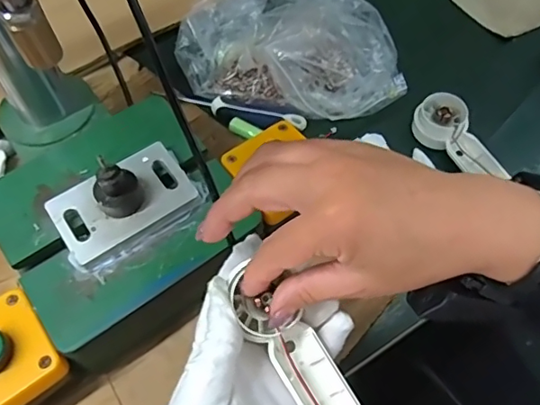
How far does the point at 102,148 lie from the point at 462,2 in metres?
0.417

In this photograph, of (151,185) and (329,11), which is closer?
(151,185)

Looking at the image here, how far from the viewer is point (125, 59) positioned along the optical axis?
1.739 ft

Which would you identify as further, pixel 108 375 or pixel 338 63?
pixel 338 63

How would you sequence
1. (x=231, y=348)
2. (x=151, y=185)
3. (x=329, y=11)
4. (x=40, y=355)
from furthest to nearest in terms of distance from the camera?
1. (x=329, y=11)
2. (x=151, y=185)
3. (x=40, y=355)
4. (x=231, y=348)

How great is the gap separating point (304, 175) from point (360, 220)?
1.39 inches

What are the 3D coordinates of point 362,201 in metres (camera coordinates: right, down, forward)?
(0.042, -0.001, 0.237)

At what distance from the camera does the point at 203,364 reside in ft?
0.893

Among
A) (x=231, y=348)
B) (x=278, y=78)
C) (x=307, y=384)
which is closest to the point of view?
(x=231, y=348)

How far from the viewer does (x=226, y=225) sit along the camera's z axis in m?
0.278

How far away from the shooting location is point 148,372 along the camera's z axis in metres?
0.388

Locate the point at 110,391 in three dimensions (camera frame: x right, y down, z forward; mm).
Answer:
(-115, 136, 381)

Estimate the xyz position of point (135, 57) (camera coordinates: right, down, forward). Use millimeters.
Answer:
(-138, -150, 536)

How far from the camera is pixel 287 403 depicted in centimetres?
29.9

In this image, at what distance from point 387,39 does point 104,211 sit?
309 millimetres

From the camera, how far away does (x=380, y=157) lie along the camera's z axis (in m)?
0.255

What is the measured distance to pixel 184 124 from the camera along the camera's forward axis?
320mm

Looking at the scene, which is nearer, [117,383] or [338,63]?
[117,383]

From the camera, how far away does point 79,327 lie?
13.65 inches

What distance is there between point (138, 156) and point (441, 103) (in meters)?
0.276

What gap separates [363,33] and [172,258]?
0.290 m

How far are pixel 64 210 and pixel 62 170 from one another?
0.149 feet

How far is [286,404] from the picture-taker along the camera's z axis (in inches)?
11.75
